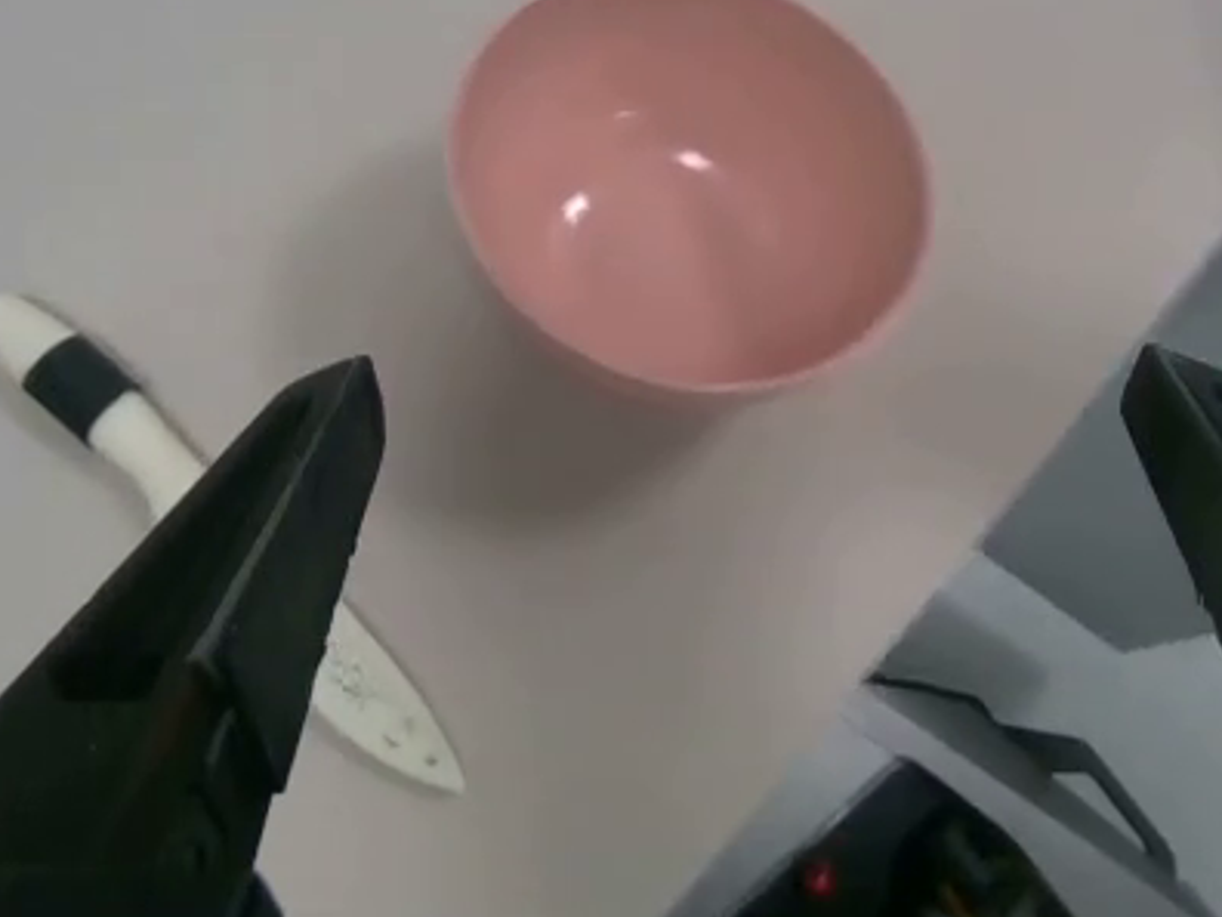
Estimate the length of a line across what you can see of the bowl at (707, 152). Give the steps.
Physical size ~ 13.5 cm
Opposite edges: (558, 340), (816, 17)
Apparent size = sqrt((816 - 558)**2 + (340 - 17)**2) = 413 px
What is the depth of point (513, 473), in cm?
33.2
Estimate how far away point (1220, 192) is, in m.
0.454
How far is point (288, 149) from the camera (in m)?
0.362
